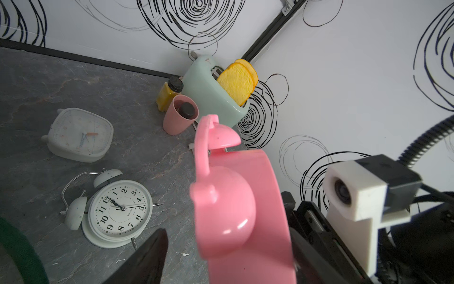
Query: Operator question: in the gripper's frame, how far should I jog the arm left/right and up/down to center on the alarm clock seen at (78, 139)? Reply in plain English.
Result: Aligning the claw with the alarm clock seen at (78, 139) in the end effector's frame takes 28.5 centimeters to the left and 4.4 centimeters down.
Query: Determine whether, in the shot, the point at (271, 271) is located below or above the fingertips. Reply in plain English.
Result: The point at (271, 271) appears below the fingertips in the shot.
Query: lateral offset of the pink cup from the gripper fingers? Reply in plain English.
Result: It's 13.7 centimeters to the left.
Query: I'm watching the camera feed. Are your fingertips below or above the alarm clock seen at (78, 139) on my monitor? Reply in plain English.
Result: The fingertips appear below the alarm clock seen at (78, 139) in the photo.
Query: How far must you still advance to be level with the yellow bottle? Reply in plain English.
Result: 39.7 centimeters along the approach axis.
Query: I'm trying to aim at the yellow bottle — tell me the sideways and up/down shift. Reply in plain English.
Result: Move the gripper 14.7 centimeters to the left and 1.7 centimeters up.
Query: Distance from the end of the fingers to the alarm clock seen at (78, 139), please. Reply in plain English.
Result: It's 36.0 centimeters.
